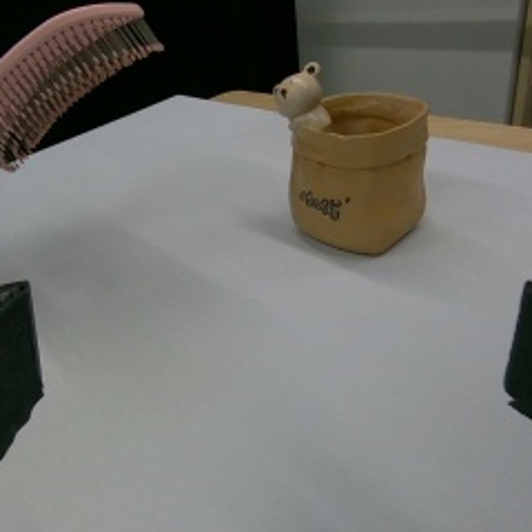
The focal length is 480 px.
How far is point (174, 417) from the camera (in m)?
0.219
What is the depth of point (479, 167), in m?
0.357
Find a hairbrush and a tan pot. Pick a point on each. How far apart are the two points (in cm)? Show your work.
Hairbrush: pixel (96, 38), depth ≈ 24.5 cm
Tan pot: pixel (357, 167), depth ≈ 25.9 cm
Difference across the image ≈ 15.1 cm
Depth difference = 25.9 - 24.5 = 1.4 cm
Distance = √(difference across the image² + depth difference²) = √(15.1² + 1.4²) = 15.2 cm
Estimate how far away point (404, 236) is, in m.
0.302
